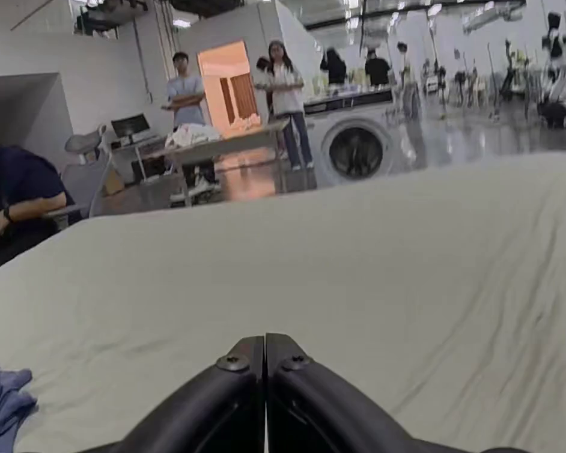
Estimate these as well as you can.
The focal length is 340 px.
| pixel (35, 128) or pixel (17, 271) in front | Pixel (17, 271) |
| range pixel (292, 110) to pixel (484, 358) | 3.87m |
| distance to pixel (292, 110) minus distance to pixel (484, 358) | 3.55m |
